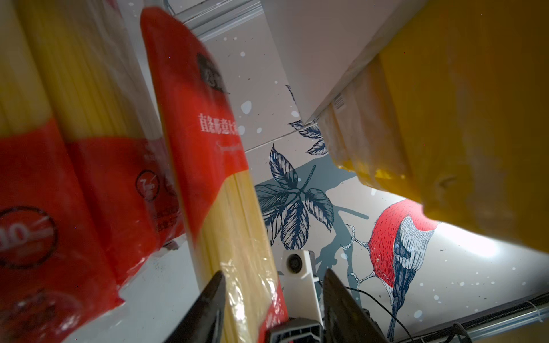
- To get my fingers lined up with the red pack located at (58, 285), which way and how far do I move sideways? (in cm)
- 8.2 cm left, more or less.
